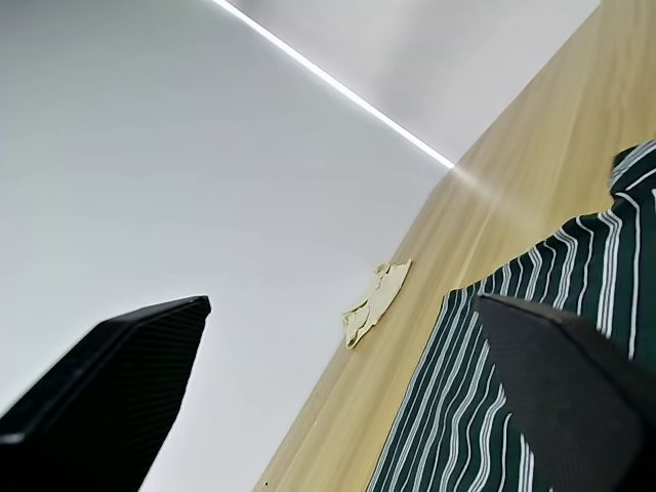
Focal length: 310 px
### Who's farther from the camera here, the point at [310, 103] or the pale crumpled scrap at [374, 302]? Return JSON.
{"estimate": "point at [310, 103]"}

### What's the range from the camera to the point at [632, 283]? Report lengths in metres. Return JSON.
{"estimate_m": 0.183}

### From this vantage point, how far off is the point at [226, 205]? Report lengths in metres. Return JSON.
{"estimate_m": 0.747}

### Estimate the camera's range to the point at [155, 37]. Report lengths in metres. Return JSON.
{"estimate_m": 0.838}

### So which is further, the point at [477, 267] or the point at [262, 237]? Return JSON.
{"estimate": "point at [262, 237]"}

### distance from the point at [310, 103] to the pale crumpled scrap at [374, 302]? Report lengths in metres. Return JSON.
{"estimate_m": 0.627}

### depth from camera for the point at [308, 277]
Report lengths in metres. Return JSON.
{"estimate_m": 0.764}

